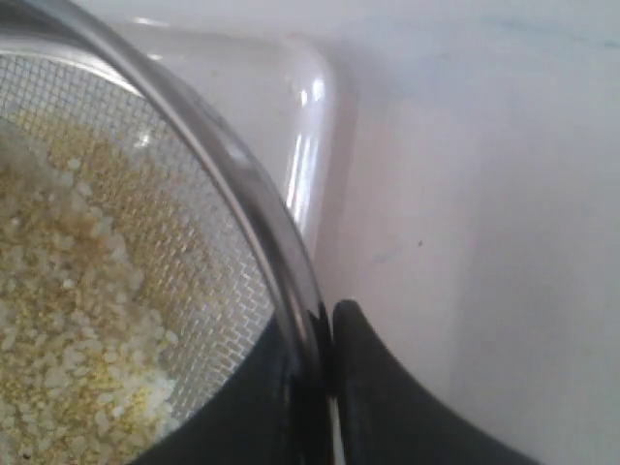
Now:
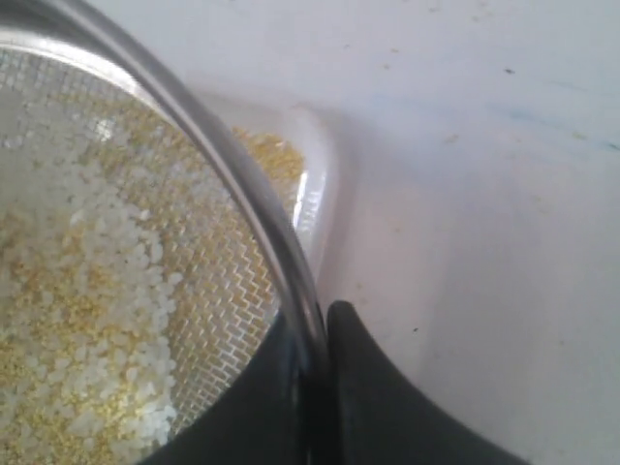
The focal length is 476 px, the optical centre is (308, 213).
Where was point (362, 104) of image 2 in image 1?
[356, 30]
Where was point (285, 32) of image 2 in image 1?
out of view
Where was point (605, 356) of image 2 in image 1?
out of view
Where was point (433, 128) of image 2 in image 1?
[427, 47]
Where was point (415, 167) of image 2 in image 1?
[411, 87]
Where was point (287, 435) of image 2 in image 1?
on the gripper
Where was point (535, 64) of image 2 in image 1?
out of view
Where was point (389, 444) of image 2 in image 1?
on the gripper
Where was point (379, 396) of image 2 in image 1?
on the gripper
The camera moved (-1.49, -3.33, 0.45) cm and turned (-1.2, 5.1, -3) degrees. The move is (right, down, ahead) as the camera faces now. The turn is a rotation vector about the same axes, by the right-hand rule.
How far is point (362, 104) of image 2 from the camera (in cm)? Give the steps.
Same point in image 1: (356, 30)
Lens distortion: small
With the camera's turn undone = (356, 30) rotated by (1.2, -5.1, 3) degrees = (323, 21)
Shift in y = 21 - 104 = -83 px
Pixels from centre = 21 - 213 = -192 px
Depth = (focal length * move down - pixels from centre * move ahead) / shift = (476 * (-3.33) - (-192) * 0.45) / (-83) = (-1585.08 - (-86.4)) / (-83) = -1498.68 / (-83) = 18.1 cm
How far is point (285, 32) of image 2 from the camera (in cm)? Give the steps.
Same point in image 1: out of view, so can't triangulate
Depth by eye: about 18.6 cm
